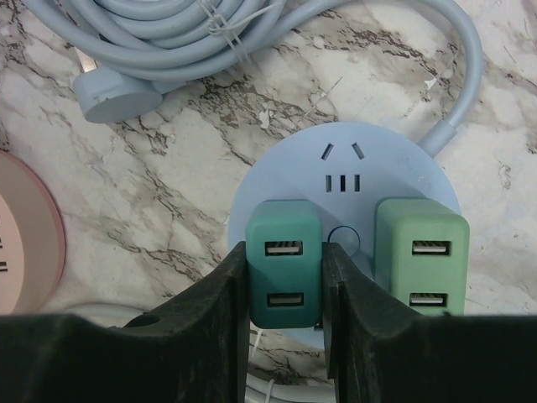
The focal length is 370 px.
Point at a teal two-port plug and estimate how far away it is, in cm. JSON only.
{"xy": [282, 232], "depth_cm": 12.1}
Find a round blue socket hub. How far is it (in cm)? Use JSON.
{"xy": [344, 164], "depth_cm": 16.2}
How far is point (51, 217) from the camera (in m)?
0.195
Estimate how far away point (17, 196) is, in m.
0.180
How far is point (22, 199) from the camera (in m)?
0.182
